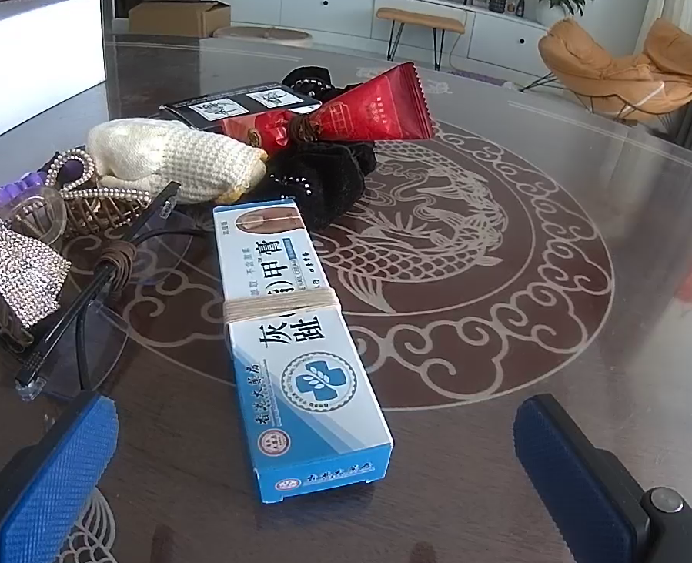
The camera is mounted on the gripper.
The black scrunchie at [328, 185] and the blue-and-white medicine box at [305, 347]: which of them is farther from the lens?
The black scrunchie is more distant.
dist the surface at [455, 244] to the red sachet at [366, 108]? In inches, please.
approx 3.6 inches
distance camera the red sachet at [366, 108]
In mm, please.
Its depth is about 251 millimeters.
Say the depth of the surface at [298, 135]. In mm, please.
Roughly 266 millimeters from the viewpoint.
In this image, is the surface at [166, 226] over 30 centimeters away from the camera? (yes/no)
no
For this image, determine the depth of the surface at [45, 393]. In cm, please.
Maybe 15.4 centimeters.
